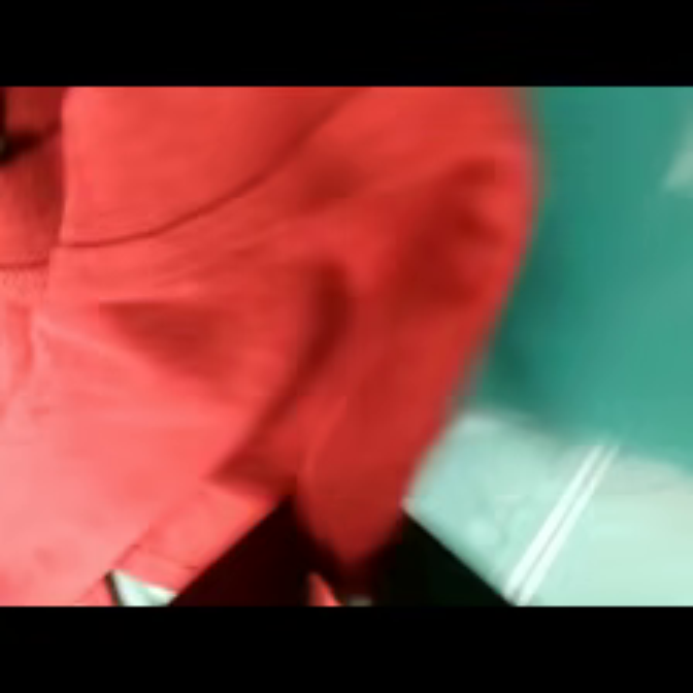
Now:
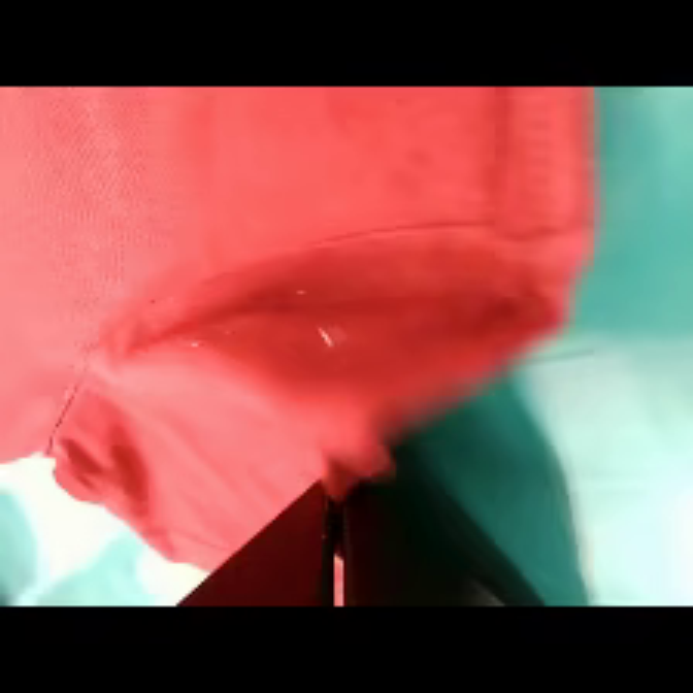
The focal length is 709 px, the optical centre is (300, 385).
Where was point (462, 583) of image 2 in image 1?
on the gripper
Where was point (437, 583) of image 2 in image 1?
on the gripper
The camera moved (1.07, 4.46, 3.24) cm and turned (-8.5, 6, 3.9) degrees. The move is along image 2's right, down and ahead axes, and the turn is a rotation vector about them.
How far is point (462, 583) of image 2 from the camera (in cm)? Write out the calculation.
Same point in image 1: it moves with the camera, so can't triangulate
Depth ≈ 11.0 cm
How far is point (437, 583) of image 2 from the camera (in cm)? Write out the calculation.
Same point in image 1: it moves with the camera, so can't triangulate
Depth ≈ 11.0 cm
